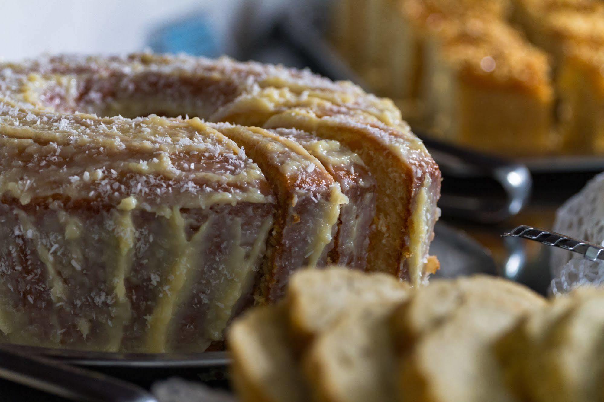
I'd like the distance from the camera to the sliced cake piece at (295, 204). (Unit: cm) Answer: 48.4 centimetres
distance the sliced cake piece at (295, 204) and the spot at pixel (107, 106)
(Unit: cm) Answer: 13.8 centimetres
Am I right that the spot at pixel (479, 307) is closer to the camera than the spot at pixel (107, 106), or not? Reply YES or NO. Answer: YES
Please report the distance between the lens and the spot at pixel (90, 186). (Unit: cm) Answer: 47.7 centimetres
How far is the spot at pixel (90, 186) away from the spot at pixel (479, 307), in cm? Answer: 17.0 centimetres
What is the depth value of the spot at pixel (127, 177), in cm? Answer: 47.9 centimetres
